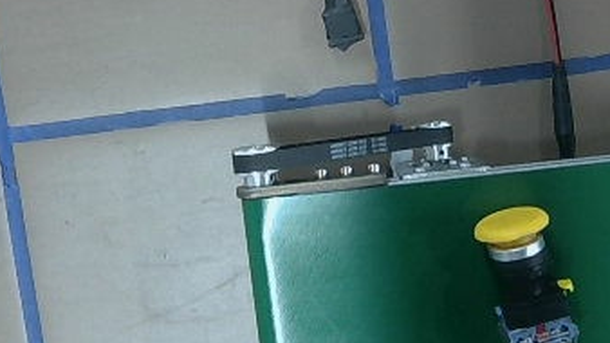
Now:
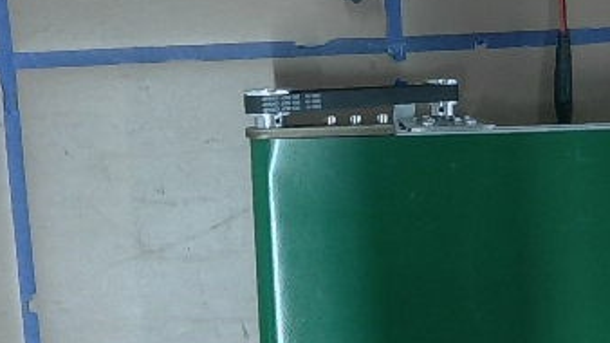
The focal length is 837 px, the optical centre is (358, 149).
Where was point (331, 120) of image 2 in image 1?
[321, 173]
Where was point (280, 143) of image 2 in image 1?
[271, 201]
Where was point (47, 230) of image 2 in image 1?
[54, 300]
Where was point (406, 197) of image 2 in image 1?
[404, 247]
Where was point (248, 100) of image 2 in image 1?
[236, 159]
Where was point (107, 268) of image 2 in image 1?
[115, 335]
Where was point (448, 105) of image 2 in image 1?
[443, 148]
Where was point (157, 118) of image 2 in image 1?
[154, 181]
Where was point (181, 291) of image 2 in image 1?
out of view
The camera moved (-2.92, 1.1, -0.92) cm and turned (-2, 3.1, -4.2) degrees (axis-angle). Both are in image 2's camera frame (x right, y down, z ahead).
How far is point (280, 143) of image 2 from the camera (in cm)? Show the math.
Same point in image 1: (271, 201)
Lens distortion: small
Without the rotation = (271, 201) rotated by (2, -3.1, 4.2) degrees = (223, 164)
Parallax in x = 223 - 280 = -57 px
Pixels from centre = 223 - 358 = -135 px
Depth = (focal length · move right - pixels from centre · move ahead) / parallax = (837 · (-2.92) - (-135) · (-0.92)) / (-57) = (-2444.04 - 124.2) / (-57) = -2568.24 / (-57) = 45.1 cm
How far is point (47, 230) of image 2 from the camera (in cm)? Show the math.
Same point in image 1: (54, 300)
Lens distortion: small
Without the rotation = (54, 300) rotated by (2, -3.1, 4.2) degrees = (-6, 248)
Parallax in x = -6 - 47 = -53 px
Pixels from centre = -6 - 358 = -364 px
Depth = (focal length · move right - pixels from centre · move ahead) / parallax = (837 · (-2.92) - (-364) · (-0.92)) / (-53) = (-2444.04 - 334.88) / (-53) = -2778.92 / (-53) = 52.4 cm
